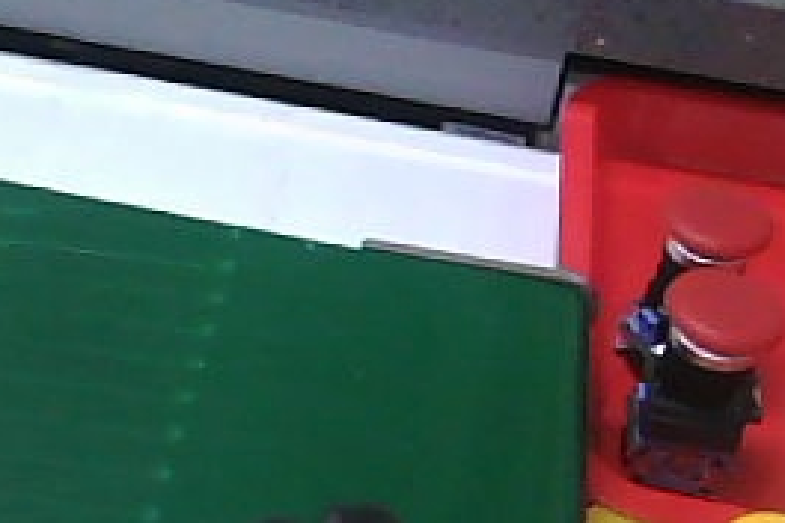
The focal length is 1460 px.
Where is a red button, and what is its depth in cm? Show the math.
Location: (729, 316)
Endpoints: (673, 288), (776, 339)
Size in pixels = √((776 − 673)² + (339 − 288)²) = 115 px
Physical size ≈ 3.5 cm
Depth = focal length × physical size / size in pixels = 1460 × 3.5 / 115 = 44.4 cm
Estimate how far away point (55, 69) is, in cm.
66.9
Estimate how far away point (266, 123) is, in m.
0.653
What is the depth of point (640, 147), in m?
0.648
